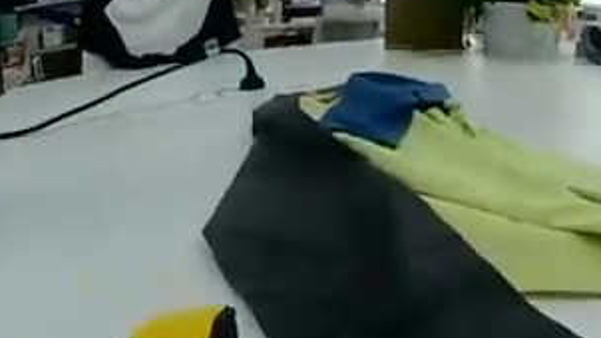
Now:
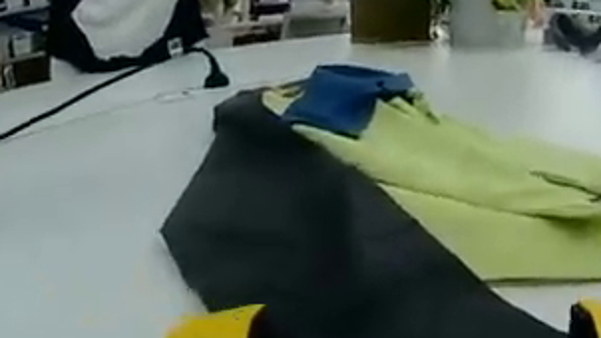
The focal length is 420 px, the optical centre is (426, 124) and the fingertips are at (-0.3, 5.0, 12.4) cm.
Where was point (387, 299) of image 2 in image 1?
[432, 309]
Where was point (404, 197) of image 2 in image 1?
[445, 209]
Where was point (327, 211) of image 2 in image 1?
[372, 222]
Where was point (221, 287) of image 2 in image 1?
[265, 293]
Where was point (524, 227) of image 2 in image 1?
[559, 242]
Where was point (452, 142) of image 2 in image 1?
[489, 155]
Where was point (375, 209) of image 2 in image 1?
[419, 221]
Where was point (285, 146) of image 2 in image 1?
[327, 154]
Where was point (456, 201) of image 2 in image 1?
[495, 215]
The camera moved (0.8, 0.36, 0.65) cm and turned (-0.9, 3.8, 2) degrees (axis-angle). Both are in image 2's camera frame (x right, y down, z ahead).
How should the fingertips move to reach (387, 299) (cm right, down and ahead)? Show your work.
Match in image 1: (432, 309)
Lens distortion: too large to triangulate
Depth by eye: about 14.4 cm
Right of the camera: about -1.4 cm
Down from the camera: about 6.4 cm
From the fingertips = (right, down, depth) - fingertips = (-1.4, 6.4, 14.4) - (-0.3, 5.0, 12.4) = (-1.1, 1.4, 2.0) cm
If I closed now, would that point be between the fingertips? no
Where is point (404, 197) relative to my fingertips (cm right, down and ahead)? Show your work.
Match in image 1: (445, 209)
Lens distortion: small
With the camera's turn undone = (445, 209) rotated by (0.9, -3.8, -2) degrees = (420, 202)
Disparity in x = 420 - 404 = 16 px
Pixels from centre = 420 - 426 = -6 px
Depth = (focal length * move right - pixels from centre * move ahead) / disparity = (420 * 0.8 - (-6) * 0.65) / 16 = (336 - (-3.9)) / 16 = 339.9 / 16 = 21.2 cm
Right of the camera = (x - centre x) * depth / focal length = (404 - 426) * 21.2 / 420 = -1.1 cm
Down from the camera = (y - centre y) * depth / focal length = (197 - 124) * 21.2 / 420 = 3.7 cm
From the fingertips = (right, down, depth) - fingertips = (-1.1, 3.7, 21.2) - (-0.3, 5.0, 12.4) = (-0.8, -1.3, 8.8) cm
If I closed now, would that point be between the fingertips? no
